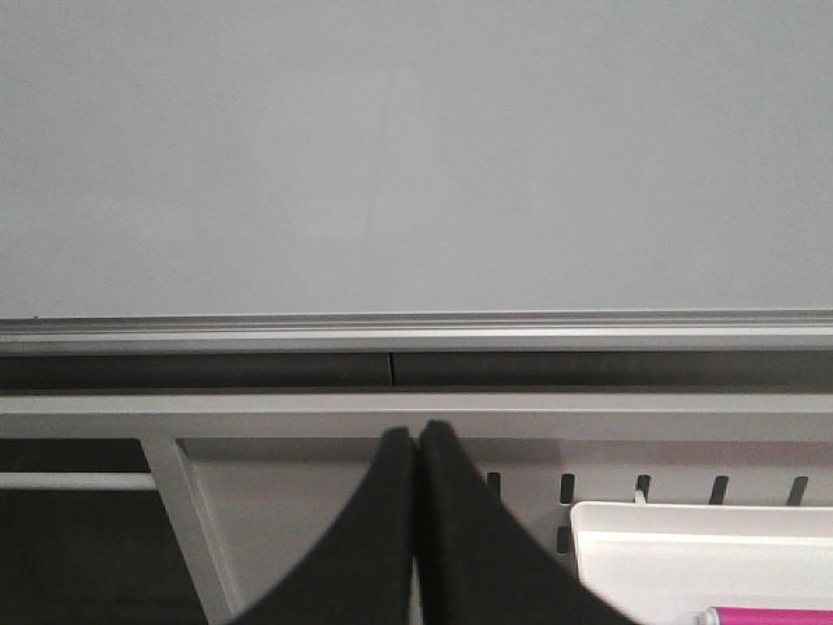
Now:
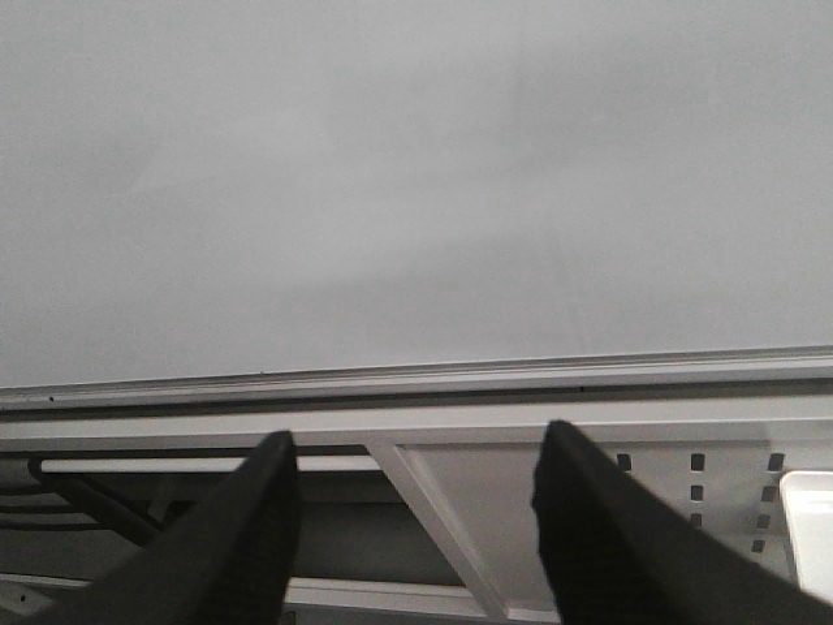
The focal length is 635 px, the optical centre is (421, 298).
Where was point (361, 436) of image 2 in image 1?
[137, 425]
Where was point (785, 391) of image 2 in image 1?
[570, 388]
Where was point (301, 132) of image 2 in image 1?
out of view
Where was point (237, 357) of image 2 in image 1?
[9, 290]
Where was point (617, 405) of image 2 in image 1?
[416, 395]
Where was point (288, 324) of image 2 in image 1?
[75, 245]
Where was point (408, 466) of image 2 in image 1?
[187, 478]
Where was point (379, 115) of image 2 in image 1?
out of view
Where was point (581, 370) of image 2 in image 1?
[379, 329]
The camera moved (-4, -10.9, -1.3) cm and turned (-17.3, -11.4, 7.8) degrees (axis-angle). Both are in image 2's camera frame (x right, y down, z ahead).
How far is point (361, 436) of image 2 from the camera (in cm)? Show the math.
Same point in image 1: (137, 425)
Lens distortion: small
With the camera's turn undone = (137, 425) rotated by (17.3, 11.4, -7.8) degrees = (288, 256)
Shift in y = 256 - 436 = -180 px
Pixels from centre = 256 - 298 = -42 px
Depth = (focal length · move down - pixels from centre · move ahead) / shift = (635 · (-10.9) - (-42) · (-1.3)) / (-180) = (-6921.5 - 54.6) / (-180) = -6976.1 / (-180) = 38.8 cm
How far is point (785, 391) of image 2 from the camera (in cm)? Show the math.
Same point in image 1: (570, 388)
Lens distortion: small
With the camera's turn undone = (570, 388) rotated by (17.3, 11.4, -7.8) degrees = (713, 162)
Shift in y = 162 - 391 = -229 px
Pixels from centre = 162 - 298 = -136 px
Depth = (focal length · move down - pixels from centre · move ahead) / shift = (635 · (-10.9) - (-136) · (-1.3)) / (-229) = (-6921.5 - 176.8) / (-229) = -7098.3 / (-229) = 31.0 cm
